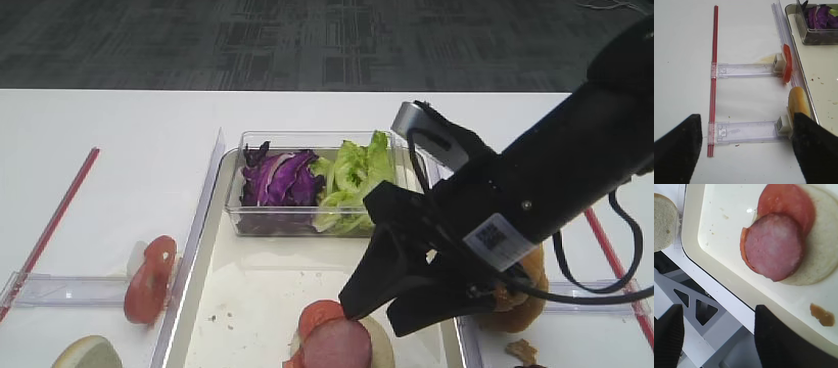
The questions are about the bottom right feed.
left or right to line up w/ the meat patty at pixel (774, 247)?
right

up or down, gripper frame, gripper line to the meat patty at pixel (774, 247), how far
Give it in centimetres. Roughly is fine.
up 3 cm

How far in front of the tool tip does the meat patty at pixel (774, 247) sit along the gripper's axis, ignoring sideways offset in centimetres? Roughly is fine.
about 6 cm

